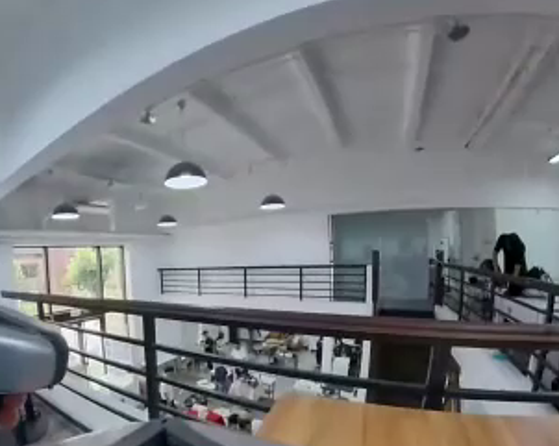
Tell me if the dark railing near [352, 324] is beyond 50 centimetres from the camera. Yes.
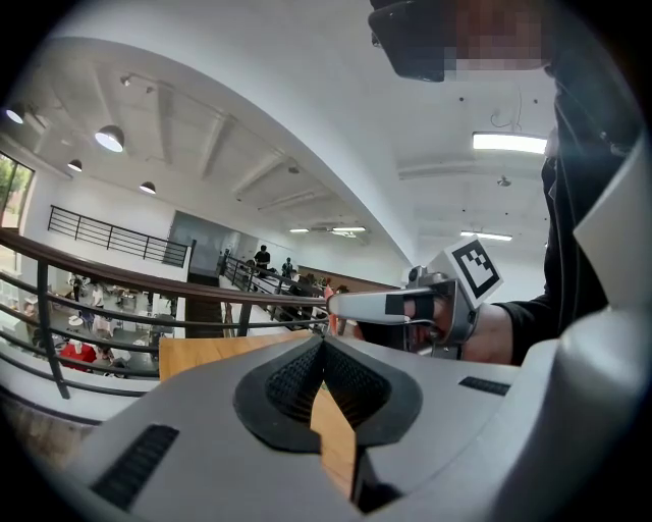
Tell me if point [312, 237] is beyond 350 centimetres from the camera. Yes.
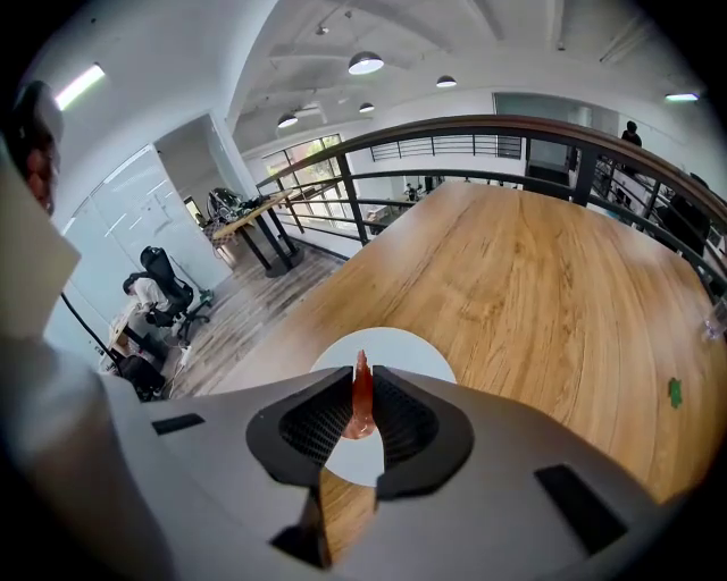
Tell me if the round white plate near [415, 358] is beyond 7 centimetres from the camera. Yes.
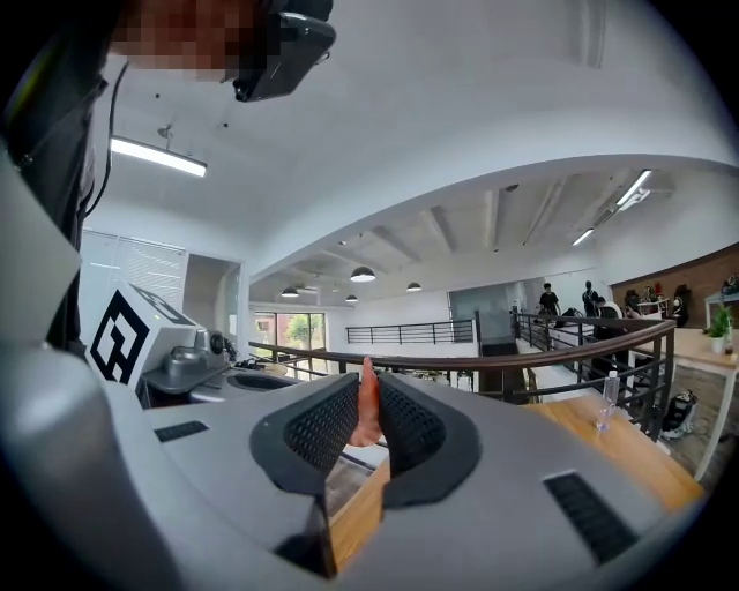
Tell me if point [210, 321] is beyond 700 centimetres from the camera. No.
